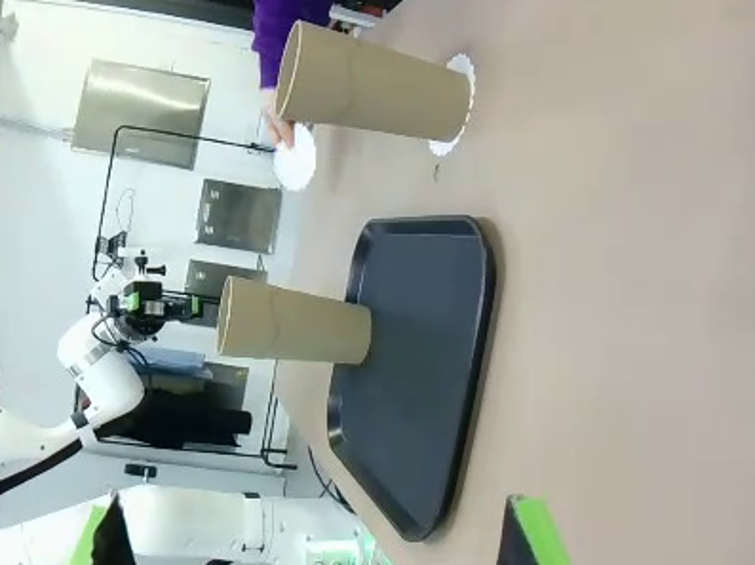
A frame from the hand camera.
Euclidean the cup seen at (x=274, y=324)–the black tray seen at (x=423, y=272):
0.169 m
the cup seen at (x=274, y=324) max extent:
0.160 m
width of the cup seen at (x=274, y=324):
0.070 m
